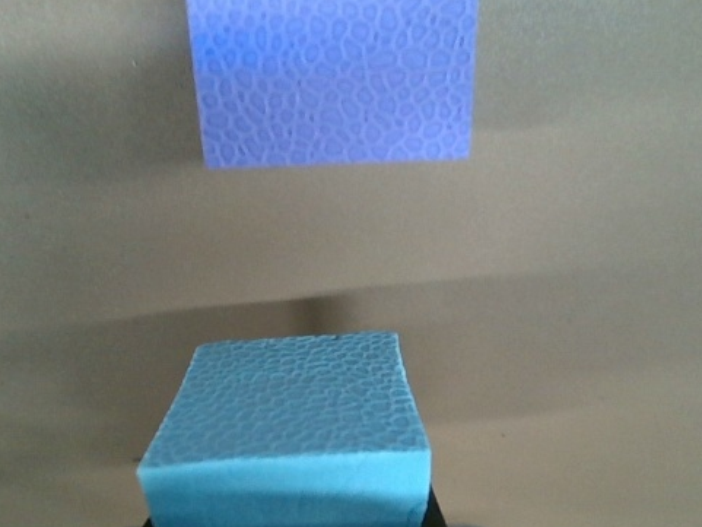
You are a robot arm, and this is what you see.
Which is the more distant of the point at x=529, y=19 and the point at x=540, y=257?
a: the point at x=529, y=19
b: the point at x=540, y=257
b
How much distance separates the camera from the point at x=34, y=238?
a: 19.0 cm
b: 12.3 cm
c: 29.5 cm
a
Could you tell me how far apart the point at x=540, y=257 and the point at x=515, y=435 really are?
a: 8.1 cm
b: 1.7 cm
c: 3.7 cm
d: 17.9 cm
a
What distance is the point at x=515, y=435 from the camera at?
a: 11.5 cm
b: 23.8 cm
c: 5.6 cm
d: 2.7 cm
b
Which is more close to camera, the point at x=644, y=343 or the point at x=578, y=149?
a: the point at x=578, y=149
b: the point at x=644, y=343
a
